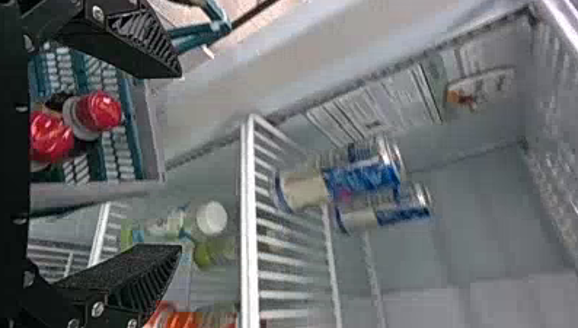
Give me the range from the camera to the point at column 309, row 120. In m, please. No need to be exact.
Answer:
0.40 m
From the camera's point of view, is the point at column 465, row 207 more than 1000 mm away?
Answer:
Nope
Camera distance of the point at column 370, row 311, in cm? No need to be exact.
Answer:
52 cm
